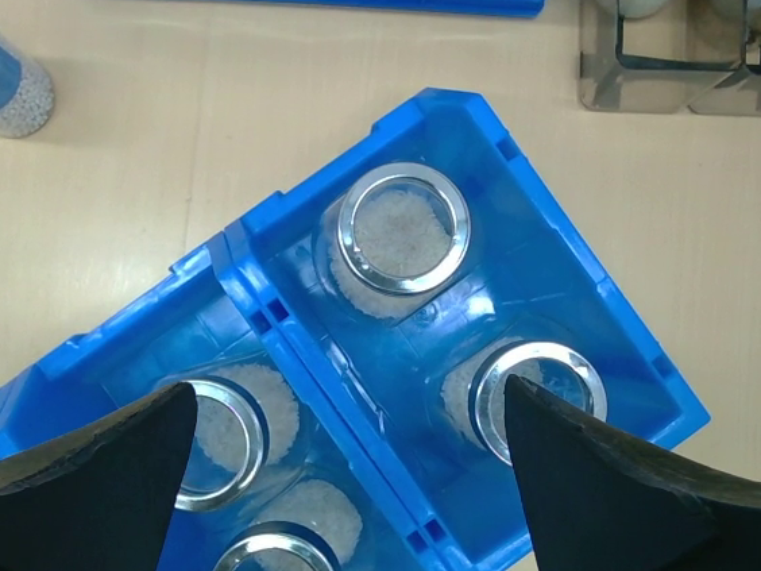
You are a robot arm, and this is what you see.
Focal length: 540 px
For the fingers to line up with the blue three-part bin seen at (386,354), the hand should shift 2.0 centimeters to the right.
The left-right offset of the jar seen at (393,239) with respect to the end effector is 1.9 centimeters to the right.
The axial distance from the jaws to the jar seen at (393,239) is 12.5 centimeters.
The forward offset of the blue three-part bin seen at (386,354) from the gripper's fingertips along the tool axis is 14.4 centimeters.
